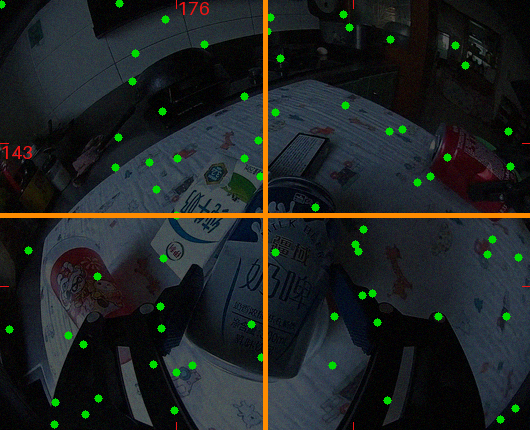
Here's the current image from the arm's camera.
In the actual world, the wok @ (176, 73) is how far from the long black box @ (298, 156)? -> 50.9 cm.
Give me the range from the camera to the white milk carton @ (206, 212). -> 15.8 cm.
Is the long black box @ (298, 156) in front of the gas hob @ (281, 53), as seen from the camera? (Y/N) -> Y.
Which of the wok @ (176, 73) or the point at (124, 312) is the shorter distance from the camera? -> The point at (124, 312).
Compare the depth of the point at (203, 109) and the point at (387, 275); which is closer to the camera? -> The point at (387, 275).
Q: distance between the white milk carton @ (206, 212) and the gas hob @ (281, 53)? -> 74.2 cm.
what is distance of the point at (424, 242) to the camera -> 16.3 cm.
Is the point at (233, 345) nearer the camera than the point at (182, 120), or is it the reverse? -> The point at (233, 345).
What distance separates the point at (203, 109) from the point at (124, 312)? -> 44.6 cm.
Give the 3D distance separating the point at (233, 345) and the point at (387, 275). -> 14.5 cm.
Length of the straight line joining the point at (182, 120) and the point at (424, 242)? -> 49.5 cm.
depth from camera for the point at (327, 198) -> 12.4 cm.
